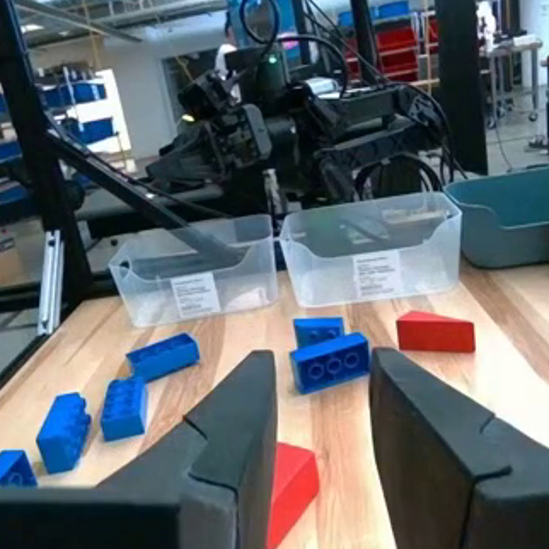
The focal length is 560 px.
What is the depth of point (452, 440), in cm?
6.9
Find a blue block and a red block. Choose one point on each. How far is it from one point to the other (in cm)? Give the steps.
Blue block: pixel (331, 362), depth: about 45.7 cm
Red block: pixel (430, 331), depth: about 47.8 cm
Gap across the image: about 9.1 cm
Depth gap = 47.8 - 45.7 = 2.1 cm
Distance = sqrt(gap across the image^2 + depth gap^2) = sqrt(9.1^2 + 2.1^2) = 9.3 cm
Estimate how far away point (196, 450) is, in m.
0.068
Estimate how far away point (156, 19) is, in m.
4.173
